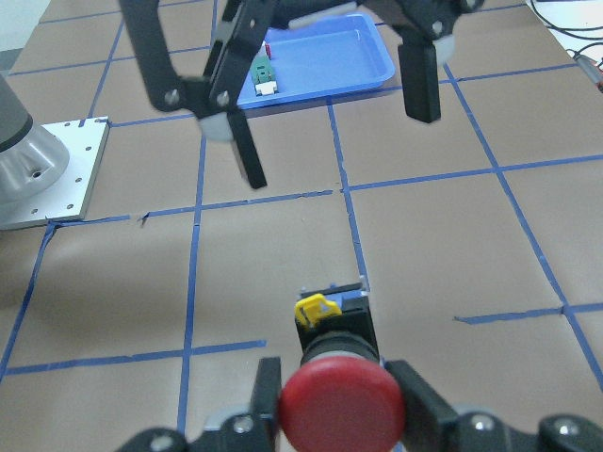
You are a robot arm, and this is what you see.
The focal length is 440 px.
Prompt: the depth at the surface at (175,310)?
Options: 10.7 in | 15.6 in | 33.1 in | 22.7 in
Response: 22.7 in

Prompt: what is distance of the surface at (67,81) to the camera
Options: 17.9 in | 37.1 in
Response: 37.1 in

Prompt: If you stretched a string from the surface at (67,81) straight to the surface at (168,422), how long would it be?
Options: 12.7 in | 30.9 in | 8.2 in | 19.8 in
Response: 30.9 in

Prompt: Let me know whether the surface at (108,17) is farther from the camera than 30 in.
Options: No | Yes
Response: Yes

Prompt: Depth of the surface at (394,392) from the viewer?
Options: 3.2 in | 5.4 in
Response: 5.4 in

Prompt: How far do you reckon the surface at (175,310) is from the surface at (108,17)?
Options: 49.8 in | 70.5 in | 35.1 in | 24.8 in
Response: 35.1 in

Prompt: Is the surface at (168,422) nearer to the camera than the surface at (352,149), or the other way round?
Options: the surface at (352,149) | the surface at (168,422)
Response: the surface at (168,422)

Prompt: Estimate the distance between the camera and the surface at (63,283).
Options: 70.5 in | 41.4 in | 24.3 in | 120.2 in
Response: 24.3 in

